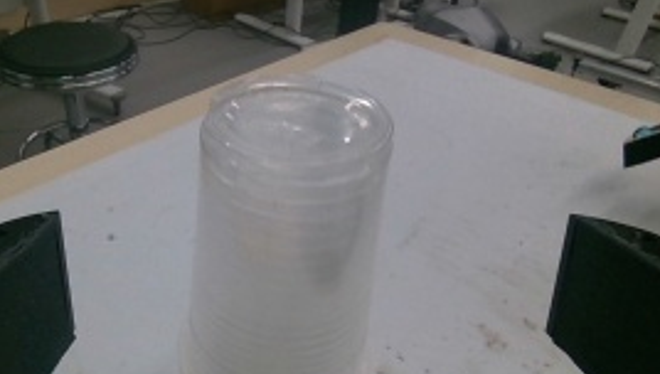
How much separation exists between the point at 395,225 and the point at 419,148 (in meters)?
0.13

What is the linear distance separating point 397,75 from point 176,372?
483 mm

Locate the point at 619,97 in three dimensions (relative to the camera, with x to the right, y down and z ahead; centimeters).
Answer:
(34.7, -10.7, 70.7)

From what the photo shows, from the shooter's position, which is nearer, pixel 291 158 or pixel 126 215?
pixel 291 158

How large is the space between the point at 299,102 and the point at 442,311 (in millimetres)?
238

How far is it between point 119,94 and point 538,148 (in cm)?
153.9

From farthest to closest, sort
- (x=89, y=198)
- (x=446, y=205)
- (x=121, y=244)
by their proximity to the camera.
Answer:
(x=446, y=205) > (x=89, y=198) > (x=121, y=244)

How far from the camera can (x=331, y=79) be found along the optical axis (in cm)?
63.1

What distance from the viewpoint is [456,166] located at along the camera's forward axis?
1.646 feet

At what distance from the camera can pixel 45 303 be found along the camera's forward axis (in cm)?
8.1

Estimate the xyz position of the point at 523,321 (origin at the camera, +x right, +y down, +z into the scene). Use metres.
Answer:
(0.121, 0.085, 0.349)

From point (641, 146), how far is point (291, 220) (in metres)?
0.41

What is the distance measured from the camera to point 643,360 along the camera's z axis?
0.277 feet

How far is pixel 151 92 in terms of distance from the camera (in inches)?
76.21

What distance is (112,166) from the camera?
0.43 m

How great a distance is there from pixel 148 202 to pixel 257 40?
219.1 cm

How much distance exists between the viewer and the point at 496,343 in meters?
0.33

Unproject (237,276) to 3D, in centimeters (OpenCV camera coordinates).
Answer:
(-2.4, 2.4, 13.8)

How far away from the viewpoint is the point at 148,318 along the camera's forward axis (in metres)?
0.30

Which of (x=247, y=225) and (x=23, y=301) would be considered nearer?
(x=23, y=301)

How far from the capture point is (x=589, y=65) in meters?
2.57

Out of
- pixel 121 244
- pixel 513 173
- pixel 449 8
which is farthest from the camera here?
pixel 449 8

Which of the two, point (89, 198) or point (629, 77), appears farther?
point (629, 77)
